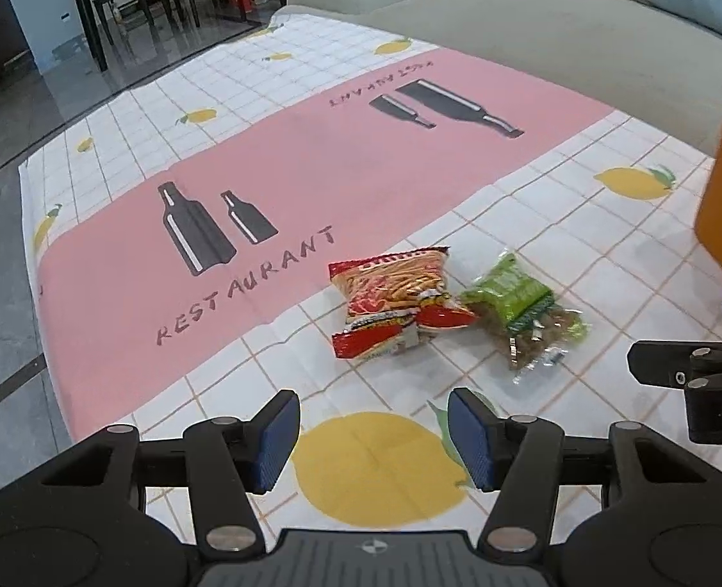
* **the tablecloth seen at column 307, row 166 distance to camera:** 45.3cm.
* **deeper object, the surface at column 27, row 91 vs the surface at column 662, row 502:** The surface at column 27, row 91.
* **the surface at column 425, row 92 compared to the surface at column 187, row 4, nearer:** The surface at column 425, row 92.
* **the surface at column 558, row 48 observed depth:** 56.8cm.
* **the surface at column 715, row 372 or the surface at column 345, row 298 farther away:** The surface at column 345, row 298.
